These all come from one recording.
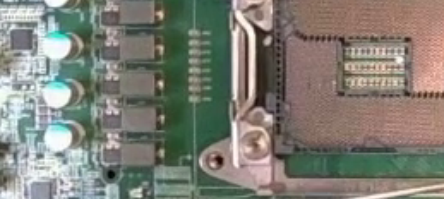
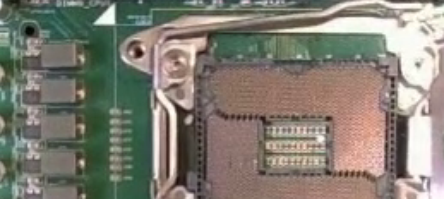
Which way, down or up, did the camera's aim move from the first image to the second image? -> up
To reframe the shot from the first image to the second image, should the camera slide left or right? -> right
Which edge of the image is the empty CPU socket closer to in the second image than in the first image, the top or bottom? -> bottom
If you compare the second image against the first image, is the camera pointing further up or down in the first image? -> down
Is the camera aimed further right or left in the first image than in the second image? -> left
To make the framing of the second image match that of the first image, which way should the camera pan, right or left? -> left
